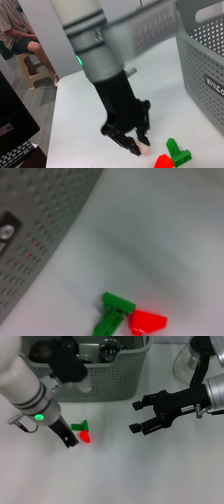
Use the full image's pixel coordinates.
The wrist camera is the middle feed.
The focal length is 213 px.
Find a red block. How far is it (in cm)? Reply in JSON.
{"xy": [148, 323], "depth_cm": 19.9}
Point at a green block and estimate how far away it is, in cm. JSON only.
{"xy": [114, 315], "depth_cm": 20.0}
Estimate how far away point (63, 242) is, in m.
0.22
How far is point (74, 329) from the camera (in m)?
0.21
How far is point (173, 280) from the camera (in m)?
0.22
